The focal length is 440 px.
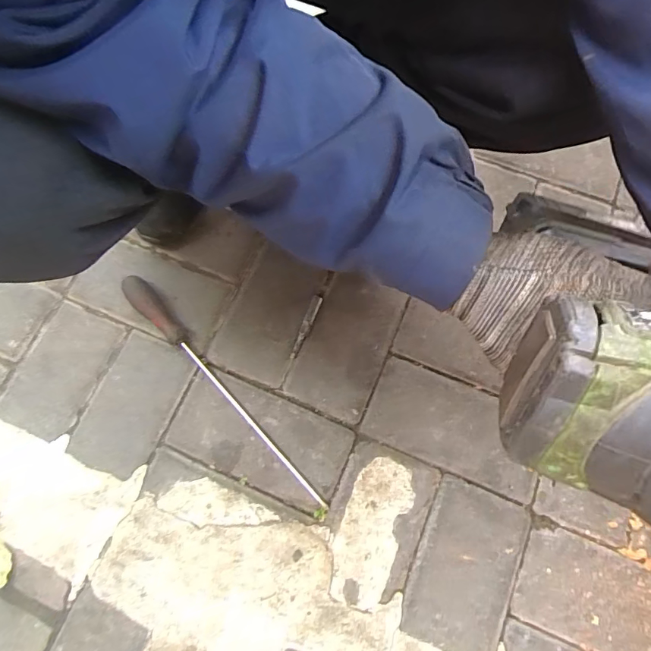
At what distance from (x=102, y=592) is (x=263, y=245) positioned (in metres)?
0.42

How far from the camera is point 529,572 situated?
45.2 cm

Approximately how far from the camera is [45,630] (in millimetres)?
455

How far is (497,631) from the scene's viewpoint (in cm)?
43.3

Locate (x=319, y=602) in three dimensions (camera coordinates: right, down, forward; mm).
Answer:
(-6, 276, 440)

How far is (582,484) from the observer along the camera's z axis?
16.4cm

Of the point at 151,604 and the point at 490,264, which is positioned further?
the point at 151,604

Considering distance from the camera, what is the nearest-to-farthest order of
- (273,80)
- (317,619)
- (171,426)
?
(273,80), (317,619), (171,426)

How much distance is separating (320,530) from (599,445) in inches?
14.91

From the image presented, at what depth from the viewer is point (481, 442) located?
50.0 cm

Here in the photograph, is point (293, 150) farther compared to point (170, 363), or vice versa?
point (170, 363)

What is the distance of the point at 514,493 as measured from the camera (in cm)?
47.8

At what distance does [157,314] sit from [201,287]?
6.9 cm

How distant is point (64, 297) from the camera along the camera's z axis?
0.57 metres

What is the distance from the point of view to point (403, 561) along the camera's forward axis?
45.7 cm

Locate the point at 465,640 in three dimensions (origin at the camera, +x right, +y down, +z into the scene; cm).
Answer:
(13.6, 30.6, 42.8)

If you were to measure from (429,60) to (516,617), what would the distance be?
0.50 m

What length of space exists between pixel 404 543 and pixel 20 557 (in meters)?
0.40

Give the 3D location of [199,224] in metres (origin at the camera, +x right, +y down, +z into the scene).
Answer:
(-0.161, -0.129, 0.566)

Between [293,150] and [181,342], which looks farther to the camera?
[181,342]

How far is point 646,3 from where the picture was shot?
0.16 metres

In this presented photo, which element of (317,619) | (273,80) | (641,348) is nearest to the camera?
(641,348)

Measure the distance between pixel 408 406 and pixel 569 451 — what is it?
360mm
